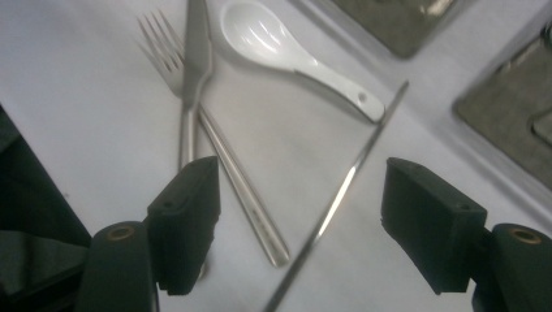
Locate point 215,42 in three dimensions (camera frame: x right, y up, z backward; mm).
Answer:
(-46, 88, -218)

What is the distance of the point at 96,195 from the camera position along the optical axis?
0.606 feet

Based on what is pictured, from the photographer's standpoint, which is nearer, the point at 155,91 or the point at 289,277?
the point at 289,277

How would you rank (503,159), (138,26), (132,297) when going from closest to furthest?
1. (132,297)
2. (503,159)
3. (138,26)

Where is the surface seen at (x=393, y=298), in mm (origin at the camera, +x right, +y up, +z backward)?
(71, -86, -170)

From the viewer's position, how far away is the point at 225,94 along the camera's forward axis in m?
0.206

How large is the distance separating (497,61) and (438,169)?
10.4 centimetres

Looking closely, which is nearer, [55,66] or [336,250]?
[336,250]

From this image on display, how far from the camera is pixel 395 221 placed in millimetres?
92

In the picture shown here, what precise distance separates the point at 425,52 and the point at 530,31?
8.7cm

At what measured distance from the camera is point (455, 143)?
0.645 feet

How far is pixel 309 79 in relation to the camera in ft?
0.688

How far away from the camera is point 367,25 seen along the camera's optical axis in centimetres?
21.4

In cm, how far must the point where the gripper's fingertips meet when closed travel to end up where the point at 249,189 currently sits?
7.9

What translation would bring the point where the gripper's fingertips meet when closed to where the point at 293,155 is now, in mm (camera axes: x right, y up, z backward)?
(3, 7, -81)

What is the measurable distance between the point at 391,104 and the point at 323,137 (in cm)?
5.6

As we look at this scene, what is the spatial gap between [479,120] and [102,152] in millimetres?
256

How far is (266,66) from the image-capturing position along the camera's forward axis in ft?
0.694

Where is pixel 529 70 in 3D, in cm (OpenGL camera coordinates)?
(18.1, 6.1, -20.1)

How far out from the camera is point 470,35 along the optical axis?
221 mm

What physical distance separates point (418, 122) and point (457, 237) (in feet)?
0.499

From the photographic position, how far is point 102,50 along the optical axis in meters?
0.216

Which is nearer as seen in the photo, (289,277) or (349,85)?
(289,277)

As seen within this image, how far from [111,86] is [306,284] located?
19.4 centimetres

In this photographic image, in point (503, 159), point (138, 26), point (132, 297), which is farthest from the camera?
point (138, 26)

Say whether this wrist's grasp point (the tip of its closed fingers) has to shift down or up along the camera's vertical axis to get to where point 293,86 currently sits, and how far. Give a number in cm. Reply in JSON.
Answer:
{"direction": "up", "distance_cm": 5.8}

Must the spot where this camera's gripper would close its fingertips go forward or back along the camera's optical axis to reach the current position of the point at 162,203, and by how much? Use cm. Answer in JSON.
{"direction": "back", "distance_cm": 4.1}
